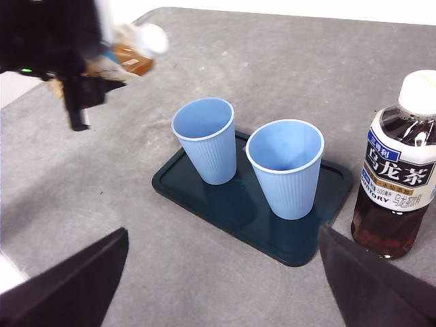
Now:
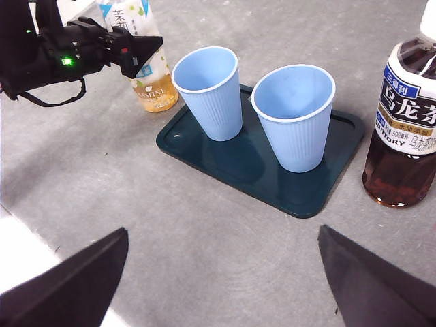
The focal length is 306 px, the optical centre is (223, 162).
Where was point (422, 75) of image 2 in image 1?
[402, 141]
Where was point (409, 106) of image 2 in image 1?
[391, 168]
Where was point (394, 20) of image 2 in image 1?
[379, 77]
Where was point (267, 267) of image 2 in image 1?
[257, 317]
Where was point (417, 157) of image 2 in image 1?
[401, 213]
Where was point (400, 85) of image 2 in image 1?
[382, 149]
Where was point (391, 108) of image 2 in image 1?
[375, 168]
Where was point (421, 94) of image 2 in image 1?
[401, 158]
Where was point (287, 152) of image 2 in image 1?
[279, 201]
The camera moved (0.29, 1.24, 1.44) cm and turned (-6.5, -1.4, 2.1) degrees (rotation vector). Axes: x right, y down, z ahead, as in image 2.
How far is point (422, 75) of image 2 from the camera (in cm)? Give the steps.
Same point in image 1: (402, 141)
Lens distortion: small
Without the rotation = (402, 141) rotated by (6.5, 1.4, -2.1) degrees = (414, 98)
Shift in y = 98 − 75 = 23 px
Pixels from centre = 98 − 162 = -64 px
Depth = (focal length × move down − pixels from centre × move ahead) ÷ shift = (306 × 1.24 − (-64) × 1.44) ÷ 23 = (379.44 − (-92.16)) ÷ 23 = 471.6 ÷ 23 = 20.5 cm
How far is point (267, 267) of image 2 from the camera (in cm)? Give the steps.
Same point in image 1: (257, 317)
Lens distortion: small
Without the rotation = (257, 317) rotated by (6.5, 1.4, -2.1) degrees = (268, 275)
Shift in y = 275 − 267 = 8 px, too small to triangulate
Depth ≈ 32.5 cm
